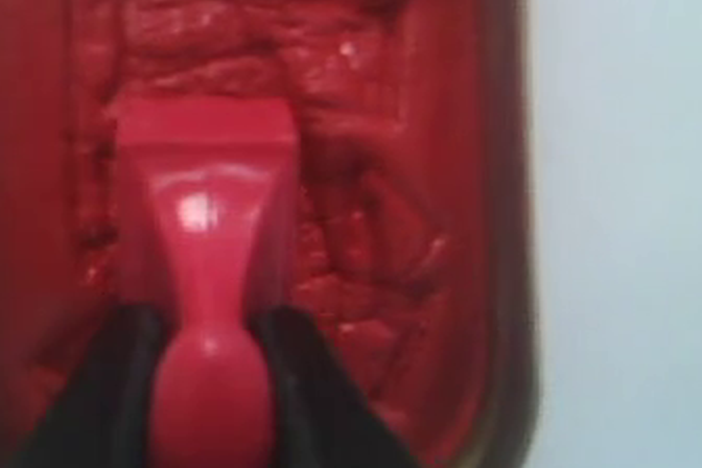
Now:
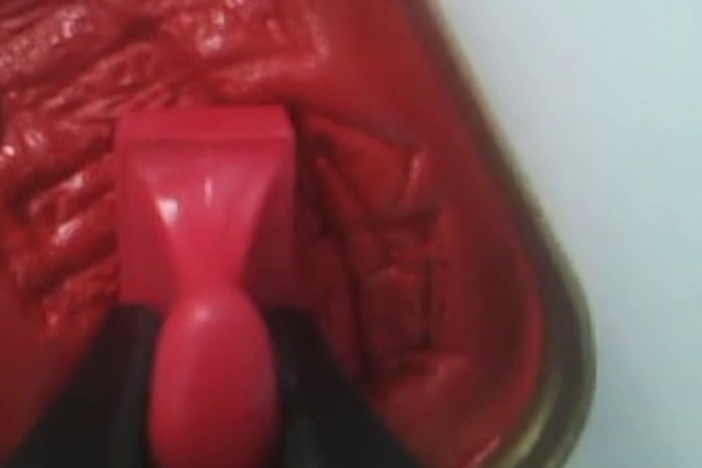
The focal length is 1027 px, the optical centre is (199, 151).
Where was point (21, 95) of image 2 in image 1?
[142, 63]
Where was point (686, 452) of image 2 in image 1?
out of view
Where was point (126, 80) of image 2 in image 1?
[231, 86]
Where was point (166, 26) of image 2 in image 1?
[283, 52]
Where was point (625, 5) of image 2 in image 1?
[592, 170]
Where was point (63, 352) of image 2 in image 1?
[89, 290]
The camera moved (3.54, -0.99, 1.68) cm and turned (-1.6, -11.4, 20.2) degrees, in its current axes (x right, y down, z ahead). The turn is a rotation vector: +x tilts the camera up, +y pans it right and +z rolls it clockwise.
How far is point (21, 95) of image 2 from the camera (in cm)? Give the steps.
Same point in image 1: (142, 63)
Lens distortion: small
Corrected for the turn = (142, 63) rotated by (1.6, 11.4, -20.2) degrees = (311, 23)
Shift in x = 311 - 21 = 290 px
Pixels from centre = 311 - 199 = 112 px
Depth = (focal length * move right - pixels from centre * move ahead) / shift = (1027 * 3.54 - 112 * 1.68) / 290 = (3635.58 - 188.16) / 290 = 3447.42 / 290 = 11.9 cm
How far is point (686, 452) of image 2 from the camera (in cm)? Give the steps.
Same point in image 1: out of view, so can't triangulate
Estimated depth: about 14.1 cm
